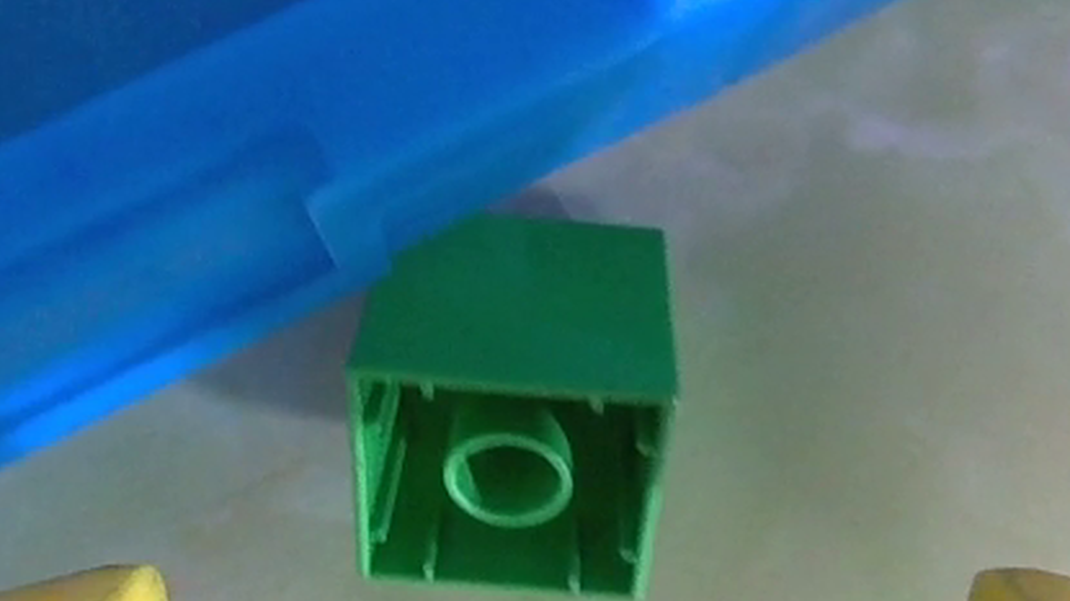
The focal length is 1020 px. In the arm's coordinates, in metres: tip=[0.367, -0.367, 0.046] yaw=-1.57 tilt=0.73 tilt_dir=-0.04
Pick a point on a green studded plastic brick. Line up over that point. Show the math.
Green studded plastic brick: at (514, 362)
Going straight down, the gripper lands at: (558, 541)
Offset right in the image ≈ -0.005 m
Offset up in the image ≈ 0.018 m
Image right, in the arm's axes = (cos(yaw), sin(yaw)) = (cos(-1.57), sin(-1.57)) = (0.001, -1.000)
Image up, in the arm's axes = (-sin(yaw), cos(yaw)) = (1.000, 0.001)
Move = offset right × image right + offset up × image up = -0.005 × (0.001, -1.000) + 0.018 × (1.000, 0.001) = (0.018, 0.005) m
New position = tip + move = (0.367, -0.367) + (0.018, 0.005) = (0.385, -0.362) m
Distance to move = √(0.018² + 0.005²) = 0.019 m
Lined up already (within 0.02 m)? 0.019 < 0.02, so yes
